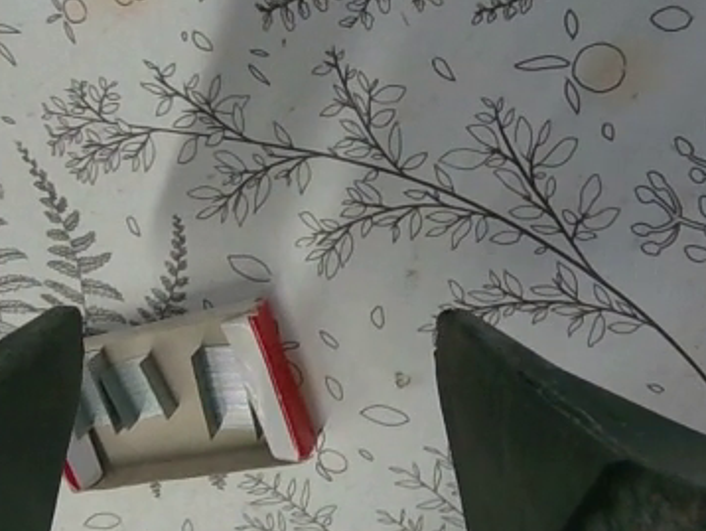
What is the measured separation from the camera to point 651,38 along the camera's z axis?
0.141 m

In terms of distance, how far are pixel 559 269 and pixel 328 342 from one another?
5.2 centimetres

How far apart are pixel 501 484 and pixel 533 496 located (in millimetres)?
13

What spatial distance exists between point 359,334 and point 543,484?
0.264 feet

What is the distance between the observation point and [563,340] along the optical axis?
164mm

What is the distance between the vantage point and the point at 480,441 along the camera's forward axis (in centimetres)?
12.3

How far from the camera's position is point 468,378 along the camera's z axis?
13.0 centimetres

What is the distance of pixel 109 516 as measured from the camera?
0.686 ft

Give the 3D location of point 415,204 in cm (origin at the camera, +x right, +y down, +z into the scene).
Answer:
(1.2, -1.3, 16.0)

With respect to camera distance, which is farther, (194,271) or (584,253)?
(194,271)

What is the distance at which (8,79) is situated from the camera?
170mm

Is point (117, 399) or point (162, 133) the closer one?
point (162, 133)

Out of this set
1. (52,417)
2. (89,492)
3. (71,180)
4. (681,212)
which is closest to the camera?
(52,417)

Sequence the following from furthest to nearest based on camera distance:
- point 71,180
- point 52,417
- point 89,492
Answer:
point 89,492, point 71,180, point 52,417

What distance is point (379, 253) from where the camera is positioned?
6.51 inches

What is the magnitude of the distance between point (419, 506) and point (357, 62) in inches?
4.04

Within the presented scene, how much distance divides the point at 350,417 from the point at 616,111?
0.286 feet

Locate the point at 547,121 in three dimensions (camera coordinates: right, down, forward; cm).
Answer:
(3.6, -2.7, 14.9)

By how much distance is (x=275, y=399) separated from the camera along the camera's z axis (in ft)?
0.564

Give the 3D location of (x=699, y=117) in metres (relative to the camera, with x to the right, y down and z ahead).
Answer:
(0.061, -0.026, 0.144)

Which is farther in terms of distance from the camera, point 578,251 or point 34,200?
point 34,200

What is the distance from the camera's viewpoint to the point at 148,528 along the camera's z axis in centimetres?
20.7

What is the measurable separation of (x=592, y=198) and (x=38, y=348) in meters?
0.104
